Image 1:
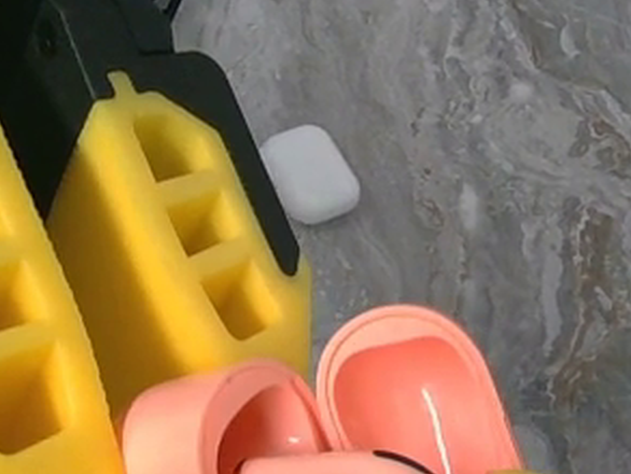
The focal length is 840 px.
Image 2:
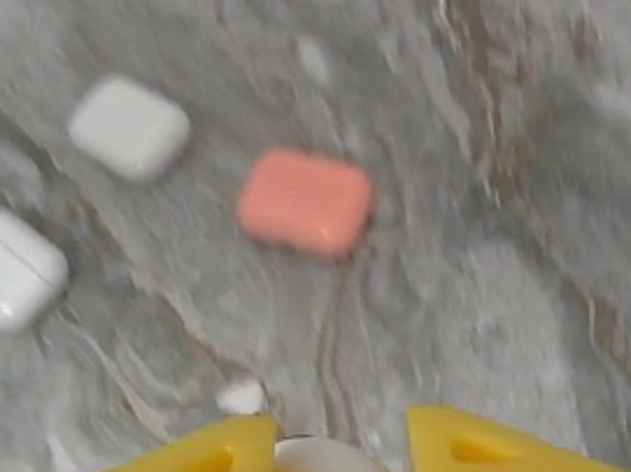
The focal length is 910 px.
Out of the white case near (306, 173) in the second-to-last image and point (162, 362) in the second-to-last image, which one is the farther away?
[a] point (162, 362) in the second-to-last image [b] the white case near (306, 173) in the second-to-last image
b
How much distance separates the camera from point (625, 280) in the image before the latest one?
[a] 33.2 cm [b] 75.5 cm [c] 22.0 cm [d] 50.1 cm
d
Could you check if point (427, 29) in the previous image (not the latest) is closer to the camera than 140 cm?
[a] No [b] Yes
b
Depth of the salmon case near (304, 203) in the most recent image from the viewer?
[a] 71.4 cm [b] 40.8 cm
b
